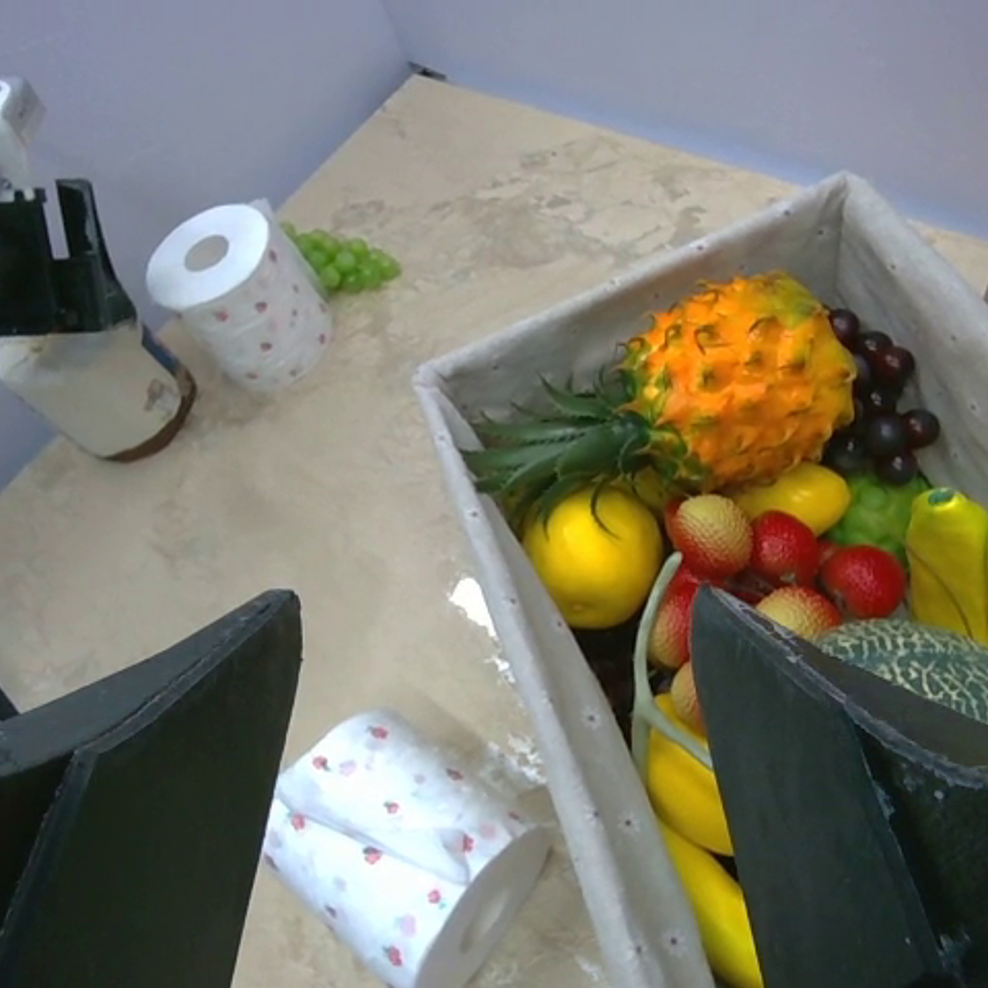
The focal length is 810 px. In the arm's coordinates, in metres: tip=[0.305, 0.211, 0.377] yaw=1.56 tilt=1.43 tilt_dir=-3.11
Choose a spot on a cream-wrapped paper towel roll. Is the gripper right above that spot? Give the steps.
Cream-wrapped paper towel roll: at (398, 849)
Where the gripper would land: (645, 821)
Offset right in the picture ~ -0.121 m
Offset up in the picture ~ -0.002 m
Picture right, in the arm's axes = (cos(yaw), sin(yaw)) = (cos(1.56), sin(1.56)) = (0.011, 1.000)
Picture up, in the arm's axes = (-sin(yaw), cos(yaw)) = (-1.000, 0.011)
Move = offset right * picture right + offset up * picture up = -0.121 * (0.011, 1.000) + (-0.002) * (-1.000, 0.011) = (0.001, -0.121) m
Goal = tip + move = (0.305, 0.211) + (0.001, -0.121) = (0.306, 0.090) m
Distance to move = sqrt(0.001**2 + (-0.121)**2) = 0.121 m
Lined up (within 0.02 m)? 0.121 >= 0.02, so no
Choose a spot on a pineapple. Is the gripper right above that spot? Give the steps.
Pineapple: at (727, 392)
Where the gripper would land: (645, 821)
Offset right in the picture ~ 0.059 m
Offset up in the picture ~ 0.167 m
Picture right, in the arm's axes = (cos(yaw), sin(yaw)) = (cos(1.56), sin(1.56)) = (0.011, 1.000)
Picture up, in the arm's axes = (-sin(yaw), cos(yaw)) = (-1.000, 0.011)
Move = offset right * picture right + offset up * picture up = 0.059 * (0.011, 1.000) + 0.167 * (-1.000, 0.011) = (-0.166, 0.061) m
Goal = tip + move = (0.305, 0.211) + (-0.166, 0.061) = (0.139, 0.272) m
Distance to move = sqrt((-0.166)**2 + 0.061**2) = 0.177 m
Lined up (within 0.02 m)? 0.177 >= 0.02, so no
